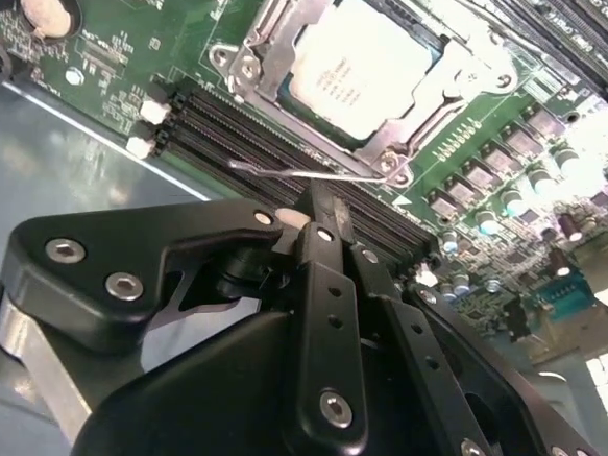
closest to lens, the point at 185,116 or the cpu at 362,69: the cpu at 362,69
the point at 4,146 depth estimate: 185 mm
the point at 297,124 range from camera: 179 mm
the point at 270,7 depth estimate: 147 mm
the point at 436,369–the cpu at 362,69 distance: 112 mm
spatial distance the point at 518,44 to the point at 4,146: 220 mm
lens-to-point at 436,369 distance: 86 mm
